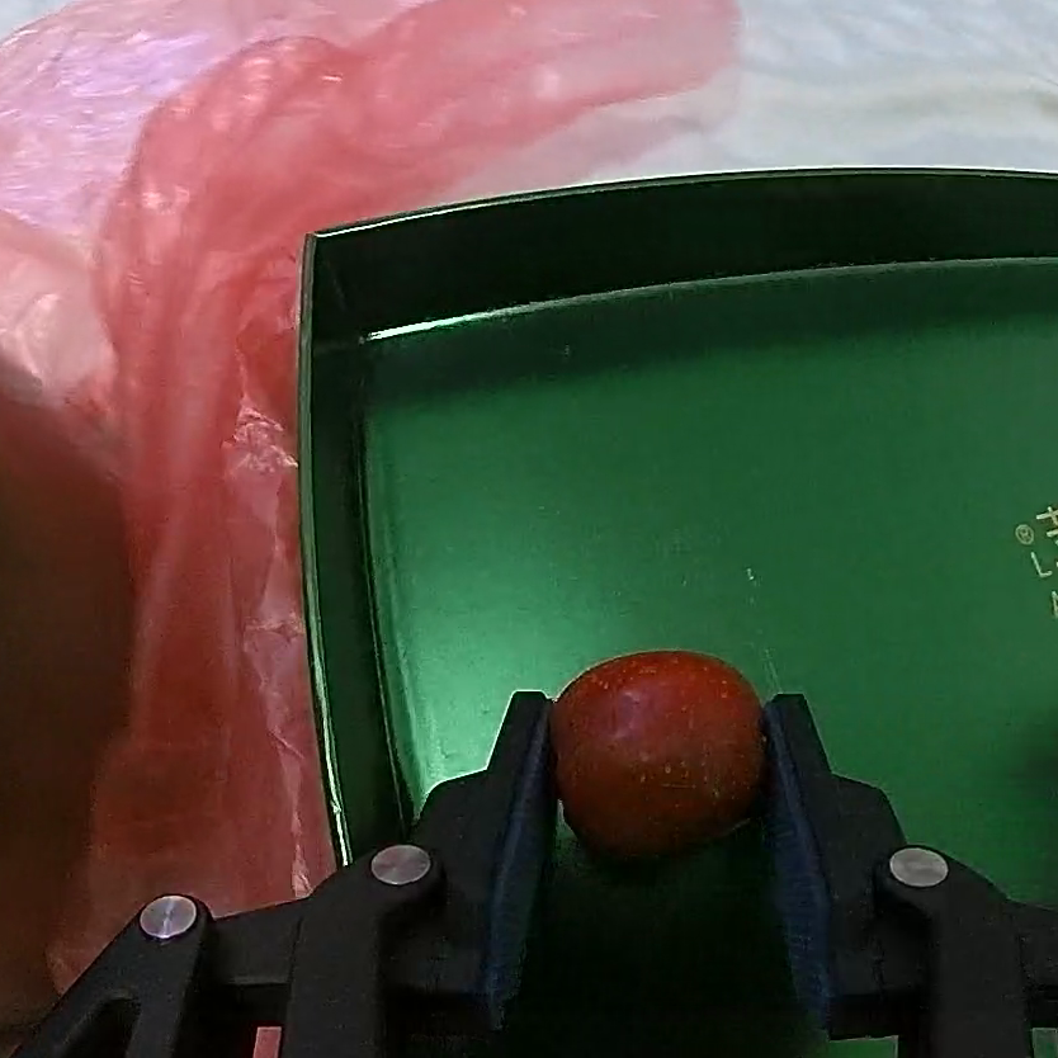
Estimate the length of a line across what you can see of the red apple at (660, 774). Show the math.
True span ≈ 2.9 cm
Edges: (650, 652), (668, 853)
Apparent span = √((668 - 650)² + (853 - 652)²) = 202 px
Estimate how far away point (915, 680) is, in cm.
13.2
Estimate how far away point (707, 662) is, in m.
0.110
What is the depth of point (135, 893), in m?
0.086
